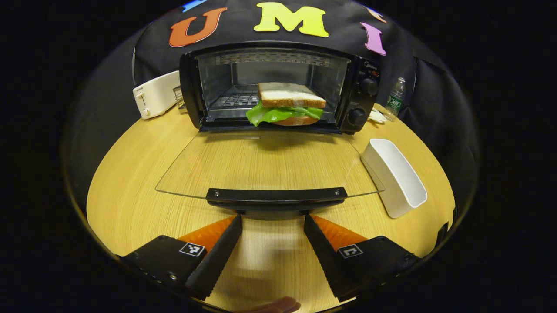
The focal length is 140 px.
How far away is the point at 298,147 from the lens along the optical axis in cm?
24.5

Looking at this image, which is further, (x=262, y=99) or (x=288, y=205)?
(x=262, y=99)

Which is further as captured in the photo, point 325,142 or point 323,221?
point 325,142

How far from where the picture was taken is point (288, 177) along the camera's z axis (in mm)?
197

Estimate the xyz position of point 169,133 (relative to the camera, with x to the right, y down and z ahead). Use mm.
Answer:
(-268, -73, 267)

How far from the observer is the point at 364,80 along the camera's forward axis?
0.506 ft

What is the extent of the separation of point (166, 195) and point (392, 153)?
1.260ft

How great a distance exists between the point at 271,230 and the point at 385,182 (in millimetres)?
176

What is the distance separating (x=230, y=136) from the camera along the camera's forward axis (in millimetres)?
260

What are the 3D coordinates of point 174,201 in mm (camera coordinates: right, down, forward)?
(-145, 69, 150)

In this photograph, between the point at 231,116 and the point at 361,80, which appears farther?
the point at 231,116

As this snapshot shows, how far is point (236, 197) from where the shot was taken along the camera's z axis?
4.69 inches

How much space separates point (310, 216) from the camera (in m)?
0.14

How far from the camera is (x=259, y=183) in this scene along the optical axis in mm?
187

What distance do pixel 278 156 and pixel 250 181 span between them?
66mm

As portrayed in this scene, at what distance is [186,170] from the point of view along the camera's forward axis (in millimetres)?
193

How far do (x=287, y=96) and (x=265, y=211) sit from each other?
18.9 centimetres

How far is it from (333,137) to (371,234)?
0.23 meters

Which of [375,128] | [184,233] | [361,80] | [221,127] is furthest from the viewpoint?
[375,128]

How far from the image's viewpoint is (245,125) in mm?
244

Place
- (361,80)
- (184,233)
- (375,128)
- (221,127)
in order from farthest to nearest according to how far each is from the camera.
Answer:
(375,128) → (221,127) → (361,80) → (184,233)

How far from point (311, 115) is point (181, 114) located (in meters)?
0.39

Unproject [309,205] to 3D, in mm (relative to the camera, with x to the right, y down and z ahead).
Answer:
(32, 51, 126)
